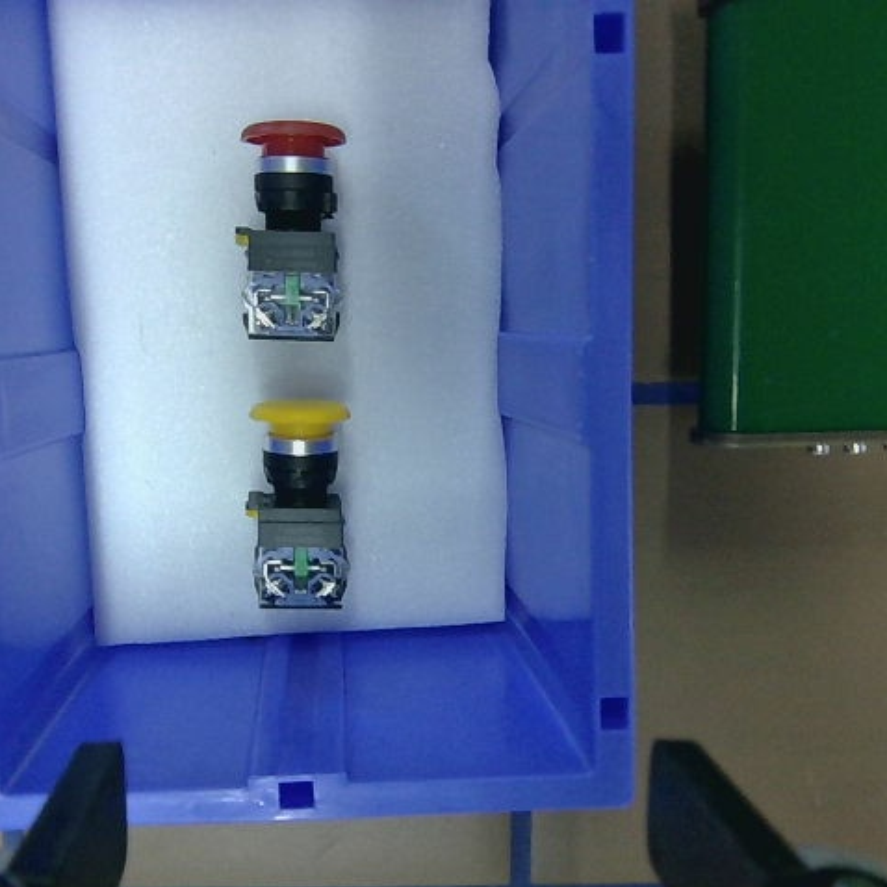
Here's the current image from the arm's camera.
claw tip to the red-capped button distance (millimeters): 221
